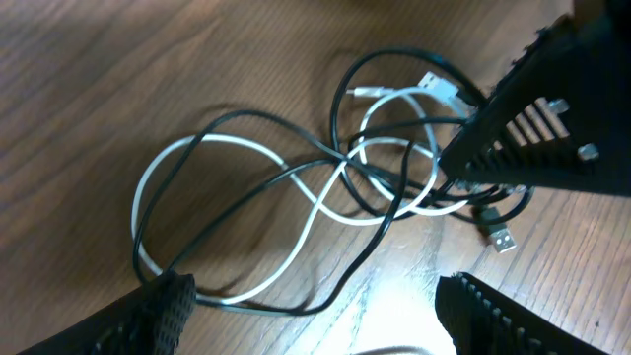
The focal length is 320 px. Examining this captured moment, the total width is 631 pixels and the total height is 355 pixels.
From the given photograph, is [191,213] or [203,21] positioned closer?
[191,213]

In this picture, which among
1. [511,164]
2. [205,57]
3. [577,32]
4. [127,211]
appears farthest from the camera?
[205,57]

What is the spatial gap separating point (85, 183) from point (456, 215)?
0.24 metres

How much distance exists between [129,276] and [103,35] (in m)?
0.15

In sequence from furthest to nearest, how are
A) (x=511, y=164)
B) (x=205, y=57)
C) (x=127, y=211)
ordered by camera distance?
(x=205, y=57) → (x=127, y=211) → (x=511, y=164)

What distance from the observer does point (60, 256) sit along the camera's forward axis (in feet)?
0.60

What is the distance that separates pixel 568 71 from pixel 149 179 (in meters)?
0.21

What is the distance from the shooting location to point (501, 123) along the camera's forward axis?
0.13 m

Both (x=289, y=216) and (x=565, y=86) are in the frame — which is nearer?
(x=565, y=86)

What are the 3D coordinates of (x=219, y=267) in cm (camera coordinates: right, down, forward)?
(-6.0, 5.4, 19.4)

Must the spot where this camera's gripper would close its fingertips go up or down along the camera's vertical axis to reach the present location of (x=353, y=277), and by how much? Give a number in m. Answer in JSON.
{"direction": "down", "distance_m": 0.030}

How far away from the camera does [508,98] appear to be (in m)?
0.12

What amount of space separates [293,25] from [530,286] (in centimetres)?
24.7

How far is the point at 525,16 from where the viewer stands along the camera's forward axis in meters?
0.26

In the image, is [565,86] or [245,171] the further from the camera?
[245,171]

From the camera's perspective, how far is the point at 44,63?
19.9 centimetres

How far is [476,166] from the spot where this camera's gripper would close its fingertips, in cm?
10.6

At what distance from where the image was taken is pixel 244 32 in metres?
0.22

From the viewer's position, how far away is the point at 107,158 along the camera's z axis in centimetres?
19.5

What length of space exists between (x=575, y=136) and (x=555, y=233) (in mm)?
149

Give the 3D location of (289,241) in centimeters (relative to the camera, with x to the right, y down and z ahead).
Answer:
(-1.8, 4.0, 20.3)

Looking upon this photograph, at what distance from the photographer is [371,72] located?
0.23m

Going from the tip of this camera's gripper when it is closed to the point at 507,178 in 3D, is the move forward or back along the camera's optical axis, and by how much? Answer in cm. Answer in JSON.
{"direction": "forward", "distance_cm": 5.0}

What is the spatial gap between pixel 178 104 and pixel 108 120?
4.3 cm

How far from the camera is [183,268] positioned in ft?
0.63

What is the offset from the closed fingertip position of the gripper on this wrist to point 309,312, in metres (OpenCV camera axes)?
(-0.005, 0.049, 0.102)

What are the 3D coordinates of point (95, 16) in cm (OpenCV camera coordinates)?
(-14.6, -10.6, 20.8)
